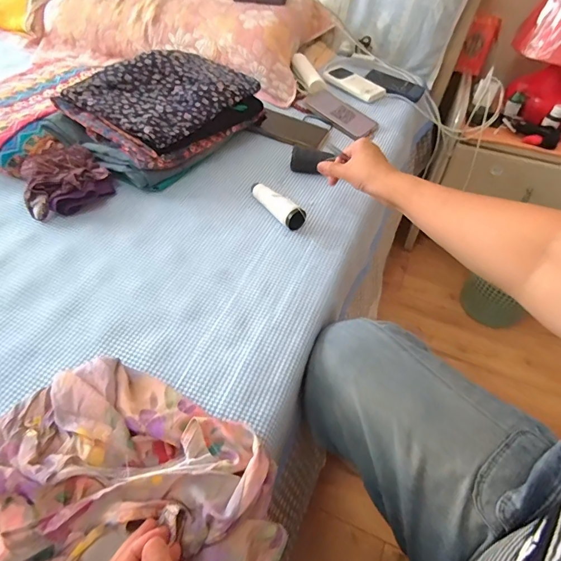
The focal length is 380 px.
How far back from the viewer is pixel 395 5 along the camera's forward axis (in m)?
0.975

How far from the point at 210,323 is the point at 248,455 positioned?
178 millimetres

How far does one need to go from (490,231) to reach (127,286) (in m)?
0.447

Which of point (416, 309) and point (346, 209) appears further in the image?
point (416, 309)

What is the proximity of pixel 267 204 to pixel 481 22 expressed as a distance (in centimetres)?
103.8

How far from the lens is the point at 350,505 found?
0.784 metres

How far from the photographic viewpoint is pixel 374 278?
0.858 meters

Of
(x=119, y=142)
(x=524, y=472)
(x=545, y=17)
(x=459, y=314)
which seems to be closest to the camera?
(x=524, y=472)

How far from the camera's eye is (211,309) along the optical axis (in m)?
0.498

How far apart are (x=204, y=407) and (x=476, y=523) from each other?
307 millimetres

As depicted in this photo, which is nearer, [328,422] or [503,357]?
[328,422]

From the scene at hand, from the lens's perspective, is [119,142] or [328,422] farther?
[119,142]

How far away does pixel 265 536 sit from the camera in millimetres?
352

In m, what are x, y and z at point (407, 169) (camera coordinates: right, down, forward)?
(0.370, -0.323, 1.102)

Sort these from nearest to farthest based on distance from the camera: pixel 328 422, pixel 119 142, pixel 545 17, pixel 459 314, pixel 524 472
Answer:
pixel 524 472 < pixel 328 422 < pixel 119 142 < pixel 545 17 < pixel 459 314

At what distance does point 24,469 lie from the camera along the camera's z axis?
1.016 feet

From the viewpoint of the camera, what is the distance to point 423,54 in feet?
3.300

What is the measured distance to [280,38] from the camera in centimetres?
86.9

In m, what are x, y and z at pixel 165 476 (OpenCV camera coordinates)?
(-0.099, 0.168, 0.323)

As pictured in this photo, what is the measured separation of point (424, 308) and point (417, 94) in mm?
606

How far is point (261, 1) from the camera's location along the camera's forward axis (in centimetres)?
90.1

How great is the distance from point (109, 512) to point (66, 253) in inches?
14.11

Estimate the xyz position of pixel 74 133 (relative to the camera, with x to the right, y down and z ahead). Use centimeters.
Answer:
(-34.4, -24.6, 63.1)
